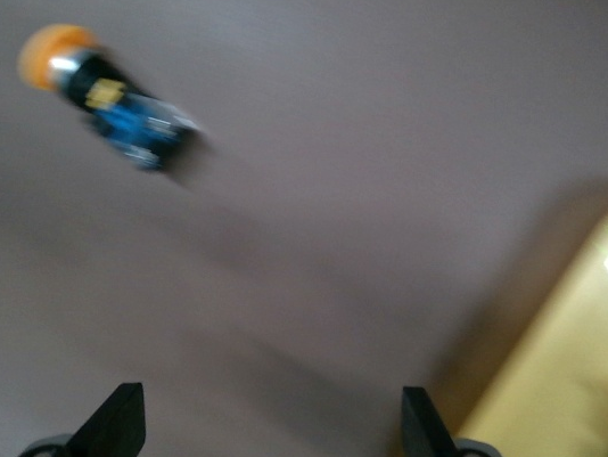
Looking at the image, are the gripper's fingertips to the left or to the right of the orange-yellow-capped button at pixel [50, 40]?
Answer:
right
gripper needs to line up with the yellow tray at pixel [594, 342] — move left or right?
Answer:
right
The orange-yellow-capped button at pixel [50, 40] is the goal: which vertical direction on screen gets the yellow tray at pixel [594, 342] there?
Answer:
up
